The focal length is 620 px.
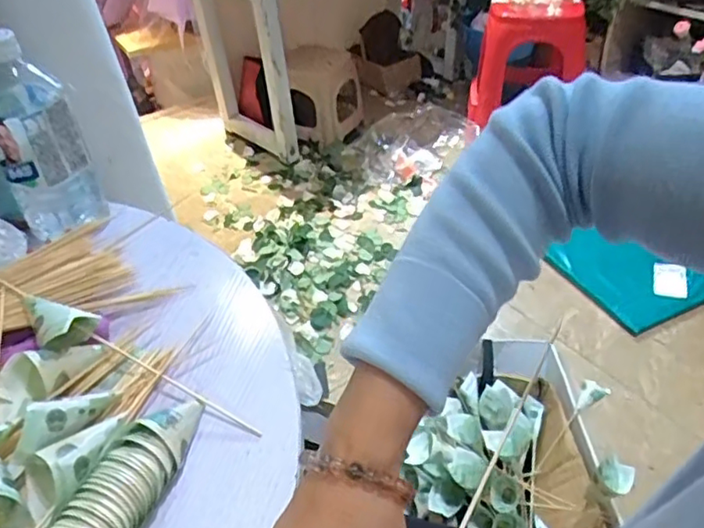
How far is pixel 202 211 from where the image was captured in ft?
6.109

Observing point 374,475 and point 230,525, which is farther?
point 230,525

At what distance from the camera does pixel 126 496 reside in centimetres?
37.3

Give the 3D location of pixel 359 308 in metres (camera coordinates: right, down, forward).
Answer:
(0.018, 0.109, 1.542)

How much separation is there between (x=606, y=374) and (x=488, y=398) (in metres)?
0.605

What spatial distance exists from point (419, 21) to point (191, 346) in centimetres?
222.5

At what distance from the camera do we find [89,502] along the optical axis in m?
0.366

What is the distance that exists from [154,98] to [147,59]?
0.160 m

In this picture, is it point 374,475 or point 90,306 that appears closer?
point 374,475

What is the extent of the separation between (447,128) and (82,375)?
173.6 cm

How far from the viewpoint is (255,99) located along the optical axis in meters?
2.100

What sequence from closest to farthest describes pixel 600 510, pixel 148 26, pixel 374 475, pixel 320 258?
pixel 374 475 < pixel 600 510 < pixel 320 258 < pixel 148 26

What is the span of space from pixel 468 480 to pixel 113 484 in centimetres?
52.8

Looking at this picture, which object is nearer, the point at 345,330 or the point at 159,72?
the point at 345,330

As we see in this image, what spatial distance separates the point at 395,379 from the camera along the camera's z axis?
0.286 metres

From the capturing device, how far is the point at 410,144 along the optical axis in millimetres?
2010

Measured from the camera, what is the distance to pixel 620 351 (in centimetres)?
141.9

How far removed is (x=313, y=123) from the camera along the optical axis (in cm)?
204.8

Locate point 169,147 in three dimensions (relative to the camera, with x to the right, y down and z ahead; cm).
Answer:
(-59.9, -38.5, 205.9)

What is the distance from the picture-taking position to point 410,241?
0.324m

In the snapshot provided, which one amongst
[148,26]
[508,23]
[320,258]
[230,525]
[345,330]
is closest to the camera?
[230,525]

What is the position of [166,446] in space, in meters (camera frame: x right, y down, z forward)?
(-0.118, 0.116, 0.402)

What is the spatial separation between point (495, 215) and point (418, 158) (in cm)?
169.6
